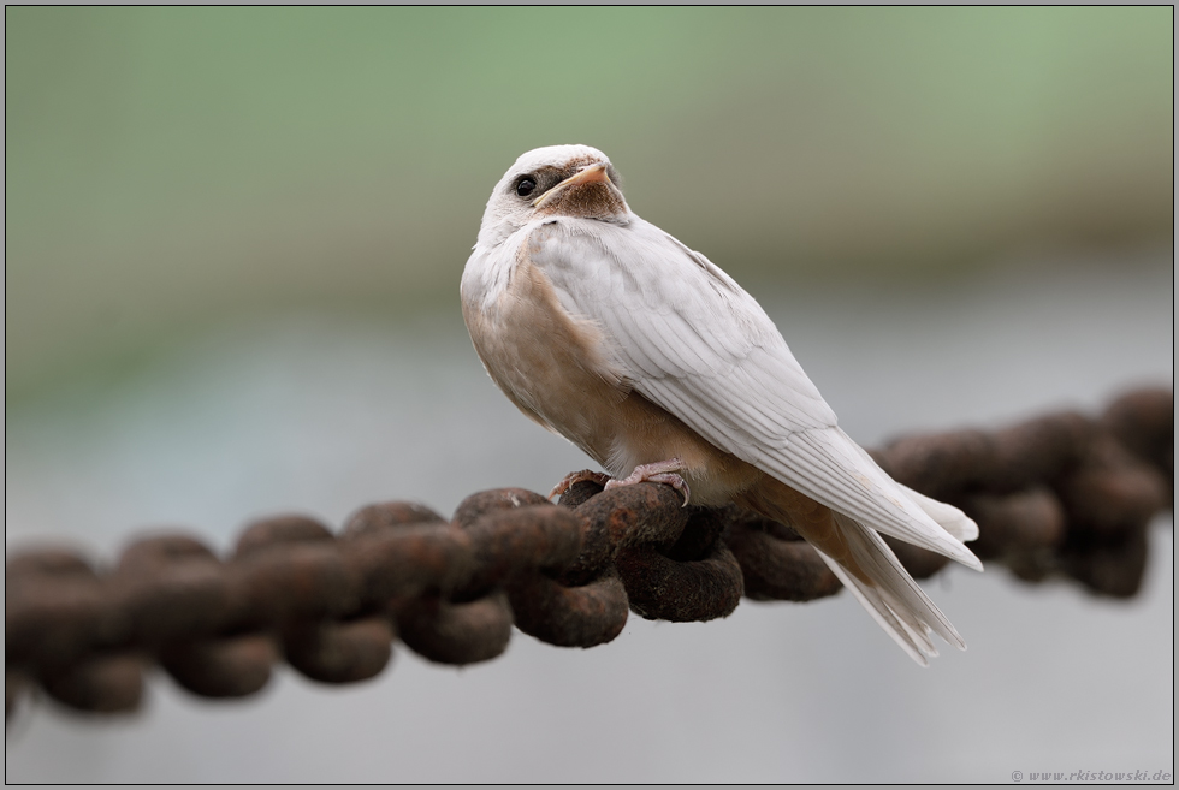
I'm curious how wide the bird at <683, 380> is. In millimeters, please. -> approximately 55 mm
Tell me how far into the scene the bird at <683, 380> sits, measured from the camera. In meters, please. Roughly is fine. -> approximately 0.32 m
